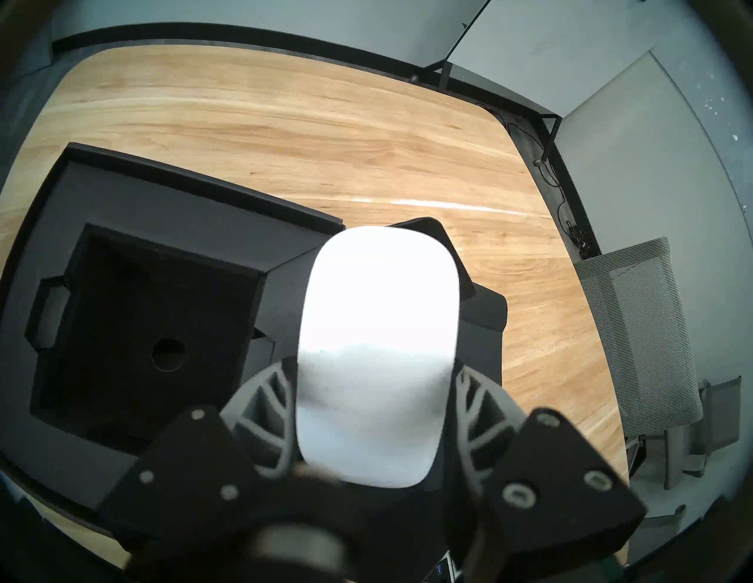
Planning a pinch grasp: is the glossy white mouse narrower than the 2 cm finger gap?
no
